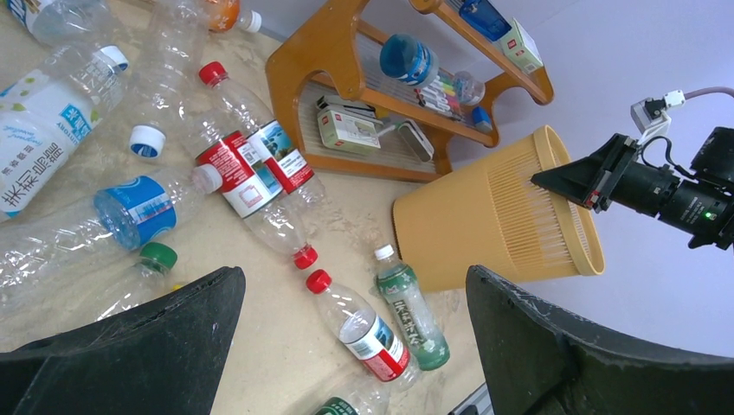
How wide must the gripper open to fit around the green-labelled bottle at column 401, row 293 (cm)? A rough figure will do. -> 6 cm.
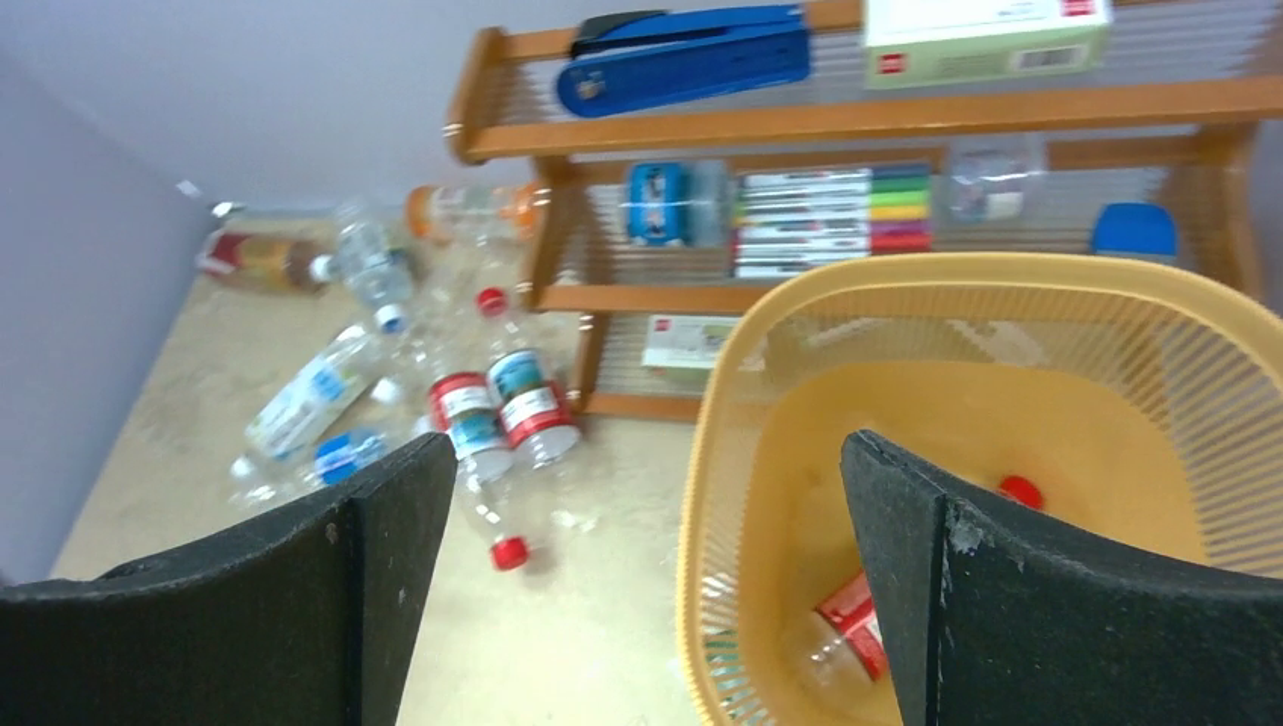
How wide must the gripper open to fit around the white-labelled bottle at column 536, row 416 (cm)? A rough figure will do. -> 6 cm.
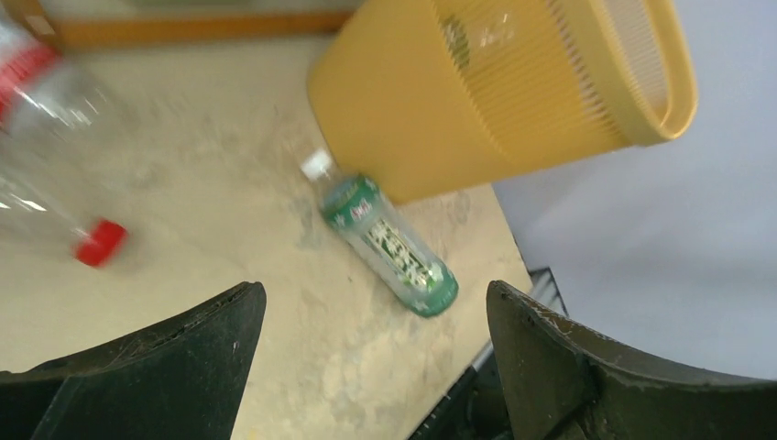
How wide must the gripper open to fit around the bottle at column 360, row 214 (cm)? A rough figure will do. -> 6 cm.
